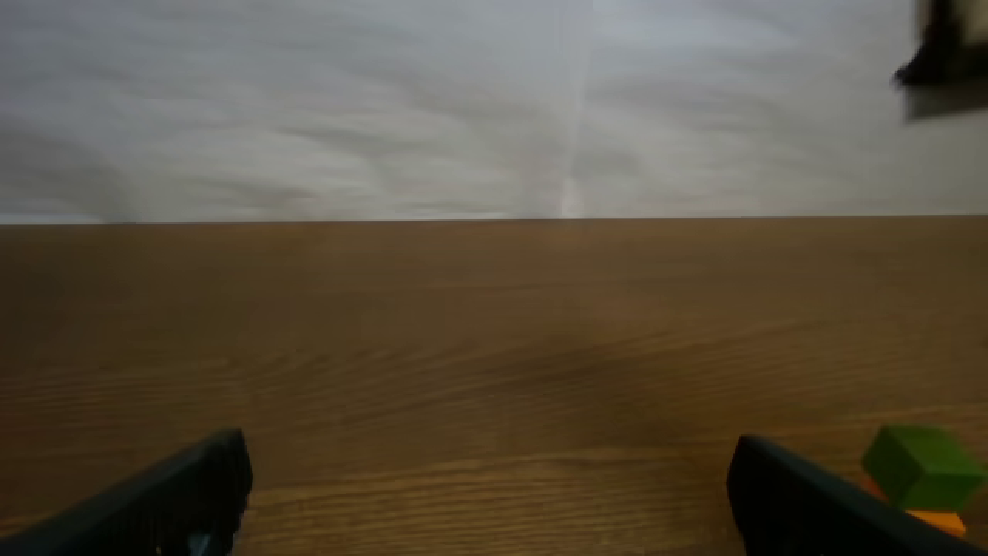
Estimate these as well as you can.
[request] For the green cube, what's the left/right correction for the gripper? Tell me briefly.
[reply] 195 millimetres to the right, roughly.
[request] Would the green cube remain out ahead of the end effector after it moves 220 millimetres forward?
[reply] no
